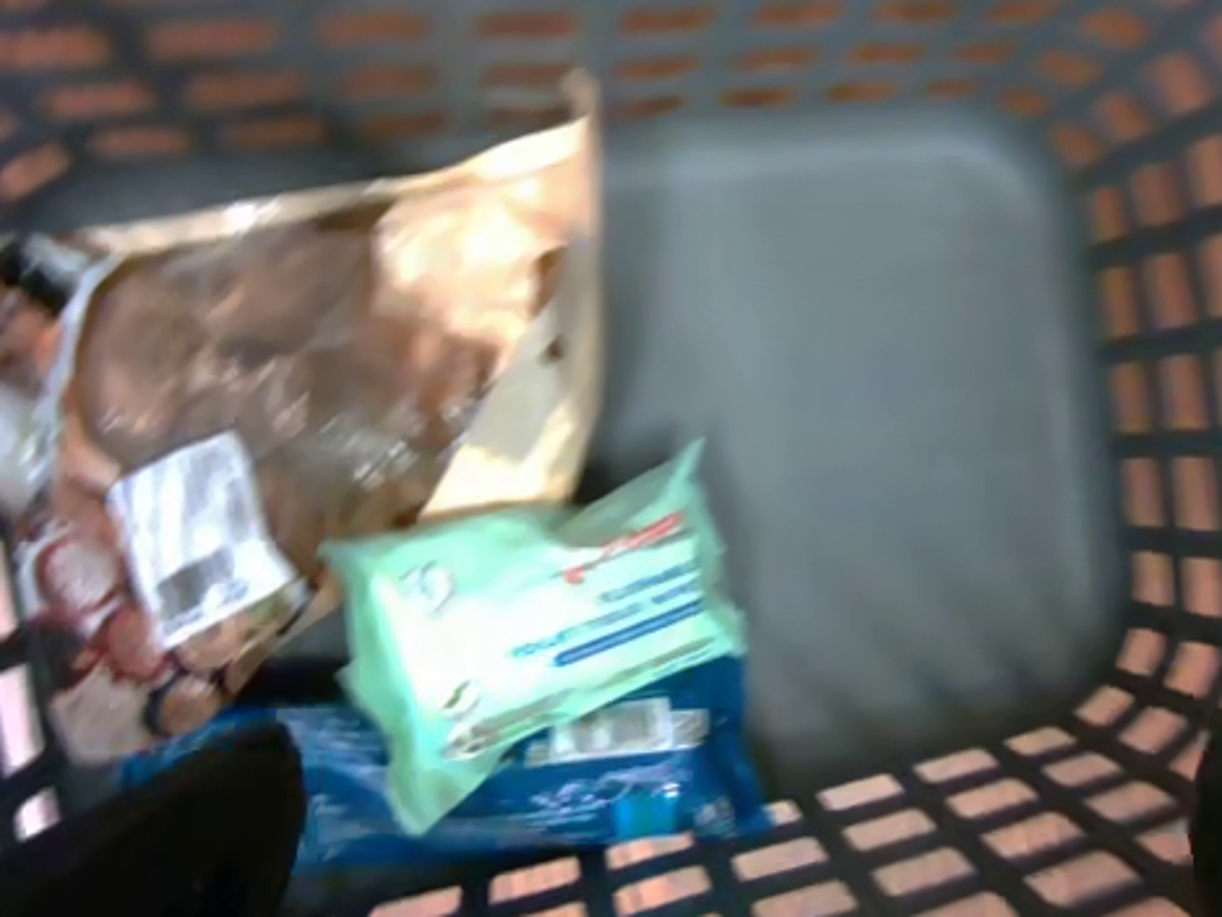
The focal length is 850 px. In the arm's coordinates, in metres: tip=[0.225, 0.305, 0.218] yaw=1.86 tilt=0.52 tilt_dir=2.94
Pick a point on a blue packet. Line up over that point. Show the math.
Blue packet: pixel (634, 772)
Where the gripper would land: (597, 591)
Offset right in the picture ≈ 0.013 m
Offset up in the picture ≈ -0.058 m
Picture right, in the arm's axes = (cos(yaw), sin(yaw)) = (cos(1.86), sin(1.86)) = (-0.285, 0.958)
Picture up, in the arm's axes = (-sin(yaw), cos(yaw)) = (-0.958, -0.285)
Move = offset right · picture right + offset up · picture up = 0.013 · (-0.285, 0.958) + (-0.058) · (-0.958, -0.285) = (0.052, 0.029) m
Target = tip + move = (0.225, 0.305) + (0.052, 0.029) = (0.277, 0.334) m
Length of the move = √(0.052² + 0.029²) = 0.060 m
Already lined up (within 0.02 m)? 0.060 ≥ 0.02, so no
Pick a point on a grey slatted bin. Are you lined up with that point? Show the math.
Grey slatted bin: pixel (1090, 274)
Where the gripper would land: (597, 591)
Offset right in the picture ≈ 0.188 m
Offset up in the picture ≈ 0.110 m
Picture right, in the arm's axes = (cos(yaw), sin(yaw)) = (cos(1.86), sin(1.86)) = (-0.285, 0.958)
Picture up, in the arm's axes = (-sin(yaw), cos(yaw)) = (-0.958, -0.285)
Move = offset right · picture right + offset up · picture up = 0.188 · (-0.285, 0.958) + 0.110 · (-0.958, -0.285) = (-0.159, 0.149) m
Target = tip + move = (0.225, 0.305) + (-0.159, 0.149) = (0.066, 0.454) m
Length of the move = √((-0.159)² + 0.149²) = 0.218 m
Lined up (within 0.02 m)? 0.218 ≥ 0.02, so no
